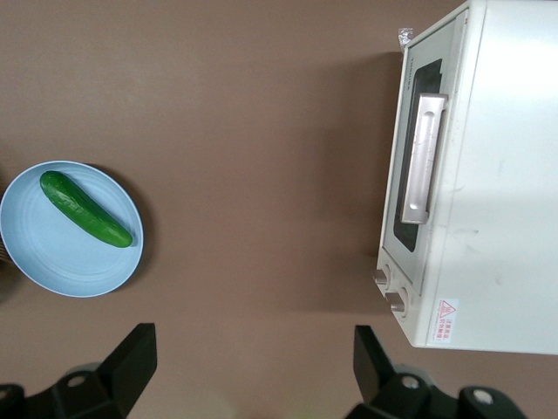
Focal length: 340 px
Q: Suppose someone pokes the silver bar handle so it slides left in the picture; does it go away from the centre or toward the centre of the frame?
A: toward the centre
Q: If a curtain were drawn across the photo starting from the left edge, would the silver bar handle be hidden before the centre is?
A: no
